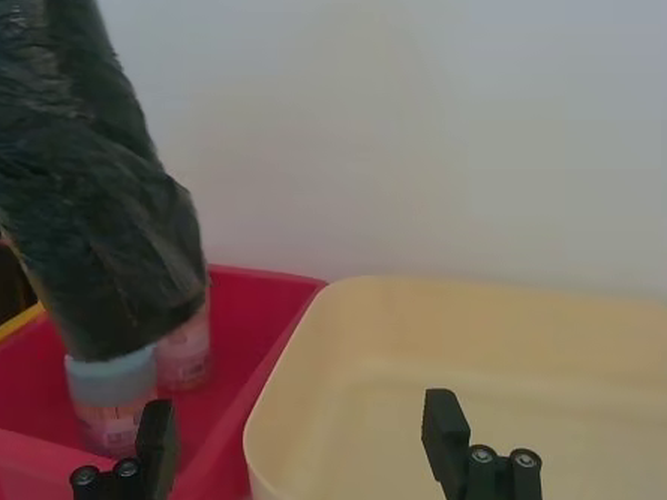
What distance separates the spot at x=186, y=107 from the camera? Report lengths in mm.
approx. 498 mm
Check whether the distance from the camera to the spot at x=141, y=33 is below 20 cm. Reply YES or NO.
NO
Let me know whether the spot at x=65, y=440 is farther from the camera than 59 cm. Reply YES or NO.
NO
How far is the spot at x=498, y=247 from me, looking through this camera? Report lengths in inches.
approx. 19 in
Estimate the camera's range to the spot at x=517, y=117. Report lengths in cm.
approx. 44 cm
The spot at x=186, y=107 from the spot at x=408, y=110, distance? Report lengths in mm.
approx. 185 mm
